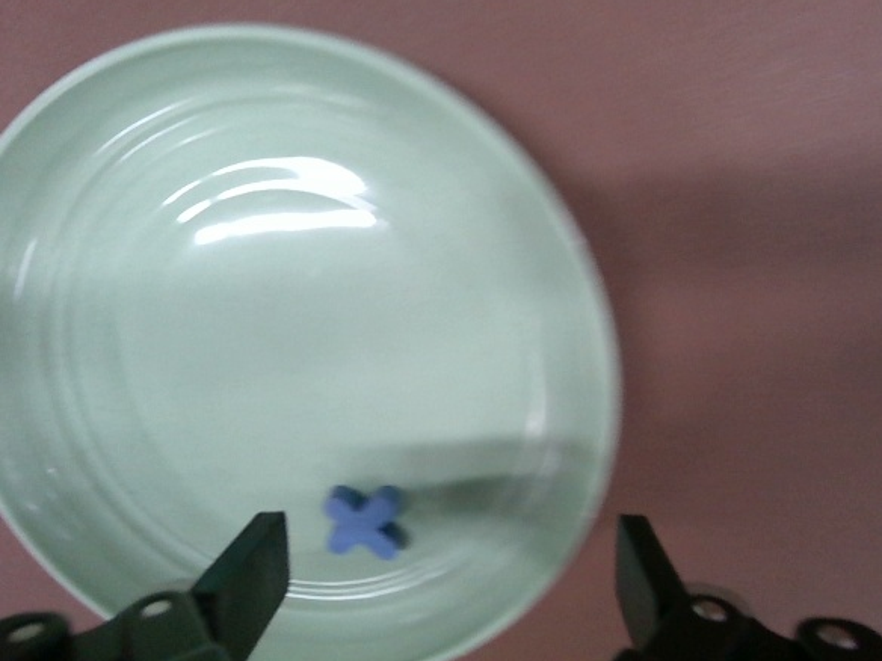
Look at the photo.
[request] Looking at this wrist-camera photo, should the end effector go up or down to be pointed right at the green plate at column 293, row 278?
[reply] It's up.
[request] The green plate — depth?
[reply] That's 0.181 meters.
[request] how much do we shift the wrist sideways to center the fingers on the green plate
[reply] It comes to 0.050 meters left.
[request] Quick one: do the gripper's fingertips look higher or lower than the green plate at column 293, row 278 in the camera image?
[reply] The gripper's fingertips are lower in the camera image.
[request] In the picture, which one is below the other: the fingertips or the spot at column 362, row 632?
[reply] In the picture, the spot at column 362, row 632 is below the fingertips.
